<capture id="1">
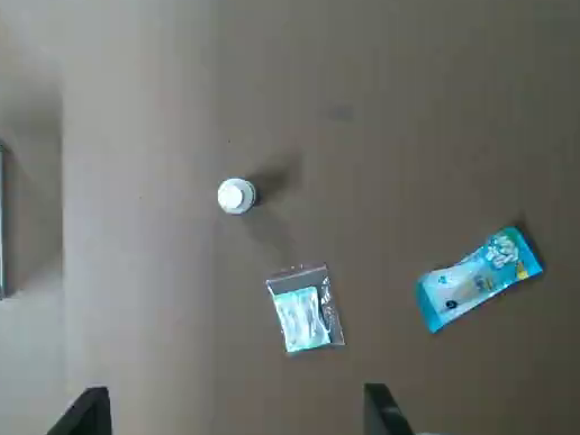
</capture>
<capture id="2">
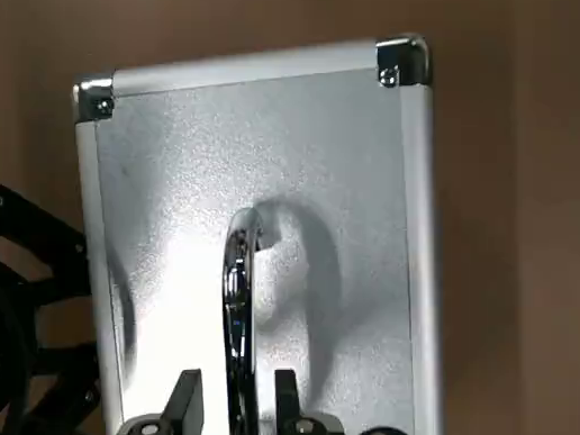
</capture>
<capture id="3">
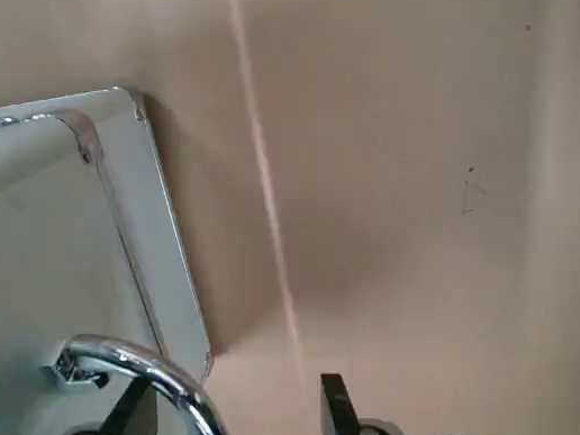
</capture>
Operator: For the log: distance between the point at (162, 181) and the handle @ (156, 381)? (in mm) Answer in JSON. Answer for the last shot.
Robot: {"answer_mm": 203}
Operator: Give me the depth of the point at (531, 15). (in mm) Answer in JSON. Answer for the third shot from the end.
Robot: {"answer_mm": 605}
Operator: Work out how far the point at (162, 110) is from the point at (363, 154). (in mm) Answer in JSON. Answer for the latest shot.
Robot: {"answer_mm": 142}
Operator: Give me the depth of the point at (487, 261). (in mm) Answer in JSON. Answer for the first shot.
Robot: {"answer_mm": 614}
